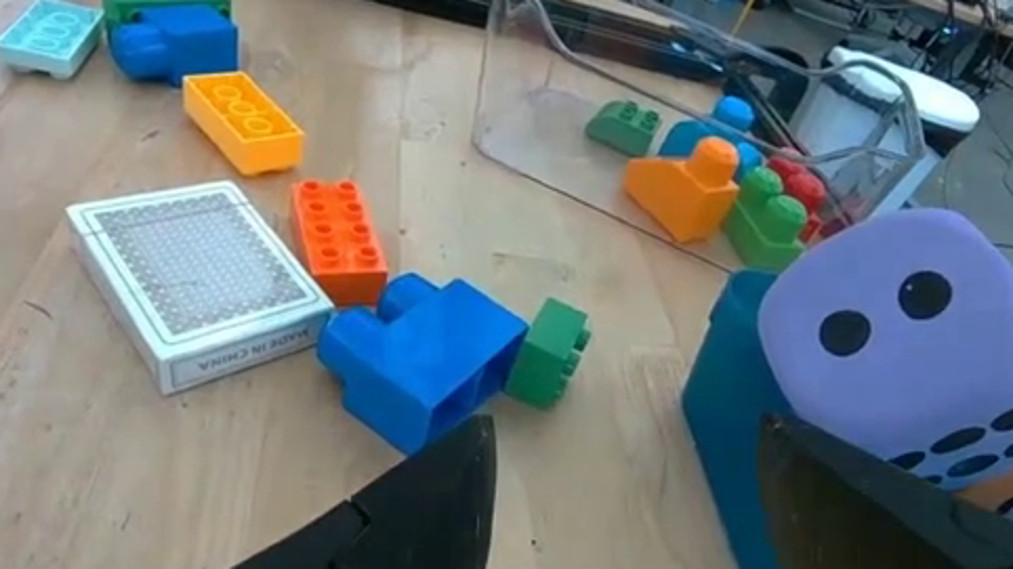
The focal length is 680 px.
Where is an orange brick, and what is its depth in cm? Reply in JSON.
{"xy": [337, 246], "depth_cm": 29.4}
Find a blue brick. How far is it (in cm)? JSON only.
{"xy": [421, 360], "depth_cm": 24.6}
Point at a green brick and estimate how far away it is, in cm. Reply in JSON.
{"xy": [557, 339], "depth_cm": 27.6}
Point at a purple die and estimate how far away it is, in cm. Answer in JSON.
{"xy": [921, 368], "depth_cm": 20.4}
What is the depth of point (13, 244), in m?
0.264
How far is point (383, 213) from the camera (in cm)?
35.3
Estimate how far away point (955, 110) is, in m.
1.825
